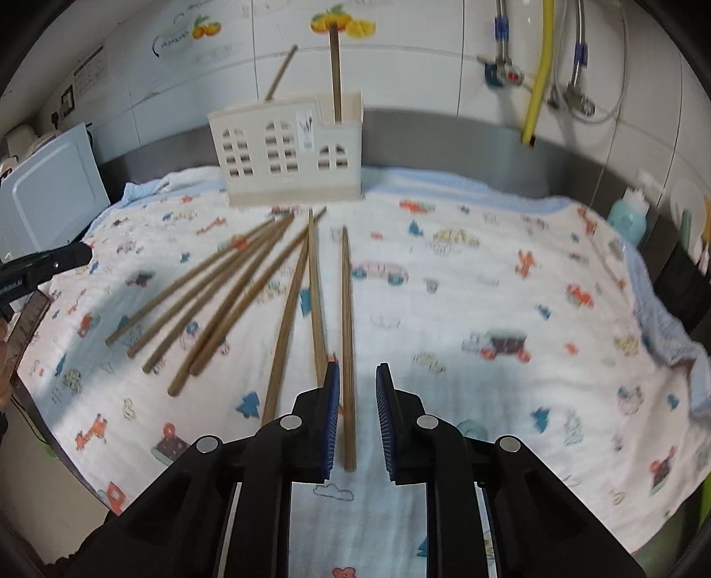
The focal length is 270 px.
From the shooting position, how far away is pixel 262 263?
10.06 inches

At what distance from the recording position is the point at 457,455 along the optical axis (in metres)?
0.062

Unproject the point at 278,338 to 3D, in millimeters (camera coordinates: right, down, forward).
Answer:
(-55, 26, 192)

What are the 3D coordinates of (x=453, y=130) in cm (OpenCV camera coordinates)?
(15.3, -26.5, 34.0)

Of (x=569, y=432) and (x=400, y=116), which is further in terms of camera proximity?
(x=400, y=116)

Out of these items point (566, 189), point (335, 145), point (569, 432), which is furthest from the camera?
point (566, 189)

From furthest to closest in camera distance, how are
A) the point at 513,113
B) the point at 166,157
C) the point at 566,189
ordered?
1. the point at 166,157
2. the point at 566,189
3. the point at 513,113

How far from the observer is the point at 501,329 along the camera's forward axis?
0.648 feet

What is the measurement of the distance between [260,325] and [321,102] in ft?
0.956

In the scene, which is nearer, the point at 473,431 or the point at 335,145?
the point at 473,431

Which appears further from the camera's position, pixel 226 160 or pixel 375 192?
pixel 375 192

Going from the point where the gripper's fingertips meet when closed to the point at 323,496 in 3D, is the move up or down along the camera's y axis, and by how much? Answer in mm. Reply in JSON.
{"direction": "down", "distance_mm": 70}

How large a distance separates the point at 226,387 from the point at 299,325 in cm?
7.2

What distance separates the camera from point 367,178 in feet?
1.259

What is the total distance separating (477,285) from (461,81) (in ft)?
1.094

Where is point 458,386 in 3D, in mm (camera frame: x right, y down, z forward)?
(69, 56, 167)

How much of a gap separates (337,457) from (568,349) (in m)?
0.203

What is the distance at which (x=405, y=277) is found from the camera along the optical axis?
24.0 cm

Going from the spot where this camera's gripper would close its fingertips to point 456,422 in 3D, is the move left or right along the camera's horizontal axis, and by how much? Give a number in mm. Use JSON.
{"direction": "right", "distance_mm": 62}

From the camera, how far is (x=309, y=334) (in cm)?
19.9

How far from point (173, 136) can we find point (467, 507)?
62.7cm

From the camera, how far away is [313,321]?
0.203 m

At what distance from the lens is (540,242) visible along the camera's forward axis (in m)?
0.283

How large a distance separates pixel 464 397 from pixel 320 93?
45.4 cm

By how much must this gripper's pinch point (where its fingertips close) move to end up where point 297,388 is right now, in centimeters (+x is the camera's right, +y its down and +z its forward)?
(-3.8, 2.0, 4.0)

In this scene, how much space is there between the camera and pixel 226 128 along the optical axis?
25.8 cm

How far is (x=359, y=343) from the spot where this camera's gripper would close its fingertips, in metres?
0.065
